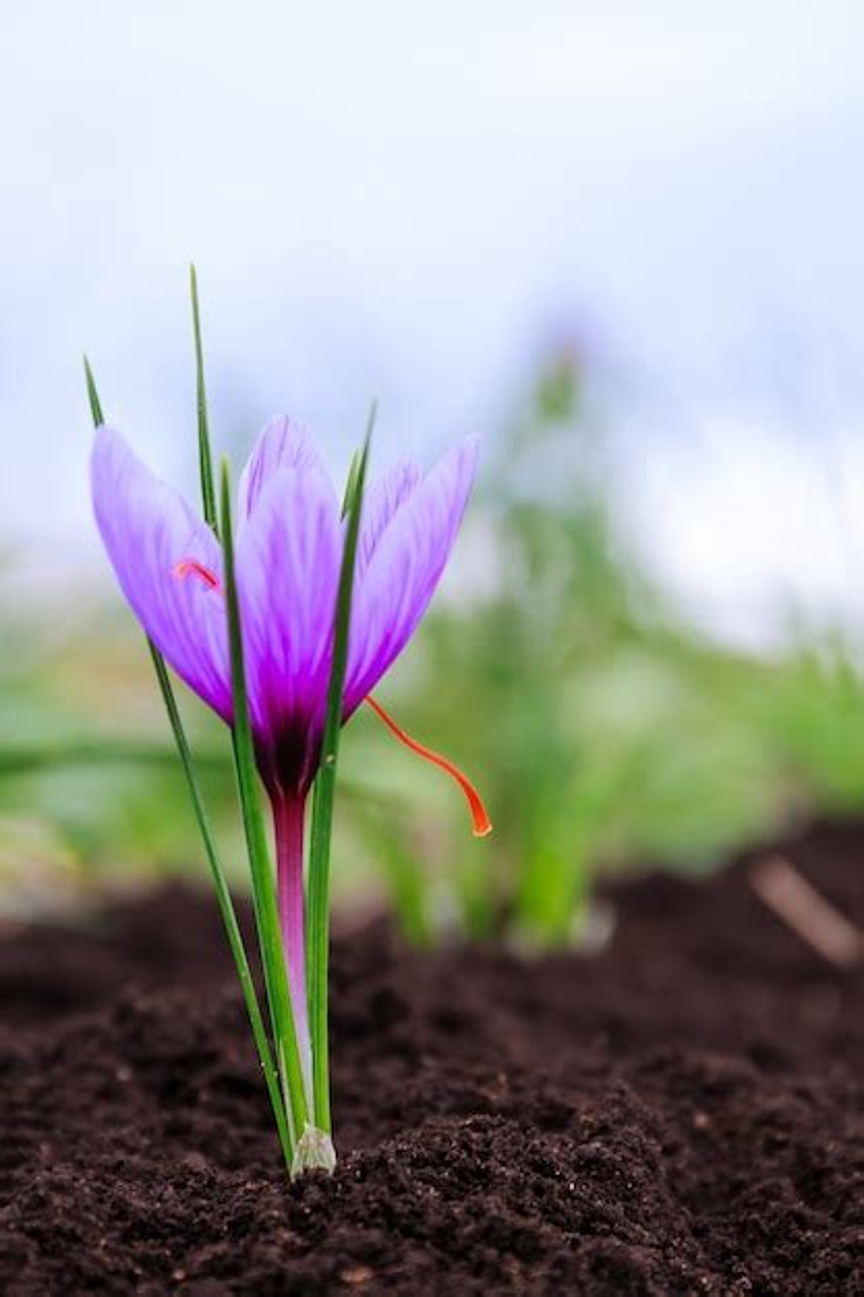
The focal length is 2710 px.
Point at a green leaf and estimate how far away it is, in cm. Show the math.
Location: (326, 802)
Opposite edges: (320, 1126), (369, 411)
Size in the image = √((369 - 320)² + (1126 - 411)²) = 717 px
Actual size ≈ 8.4 cm
Depth = focal length · actual size / size in the image = 2710 · 8.4 / 717 = 31.7 cm
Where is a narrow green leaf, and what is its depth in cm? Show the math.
Location: (216, 867)
Opposite edges: (85, 357), (291, 1165)
Size in the image = √((291 - 85)² + (1165 - 357)²) = 834 px
Actual size ≈ 9.9 cm
Depth = focal length · actual size / size in the image = 2710 · 9.9 / 834 = 32.2 cm
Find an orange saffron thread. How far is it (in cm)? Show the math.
Location: (442, 765)
Opposite edges: (367, 695), (490, 831)
Size in the image = √((490 - 367)² + (831 - 695)²) = 183 px
Actual size ≈ 2.3 cm
Depth = focal length · actual size / size in the image = 2710 · 2.3 / 183 = 34.1 cm
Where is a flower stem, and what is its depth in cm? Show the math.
Location: (293, 918)
Opposite edges: (280, 794), (309, 1109)
Size in the image = √((309 - 280)² + (1109 - 794)²) = 316 px
Actual size ≈ 3.8 cm
Depth = focal length · actual size / size in the image = 2710 · 3.8 / 316 = 32.6 cm
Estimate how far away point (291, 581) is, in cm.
31.1
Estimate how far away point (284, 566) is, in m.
0.31
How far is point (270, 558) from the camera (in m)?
0.31
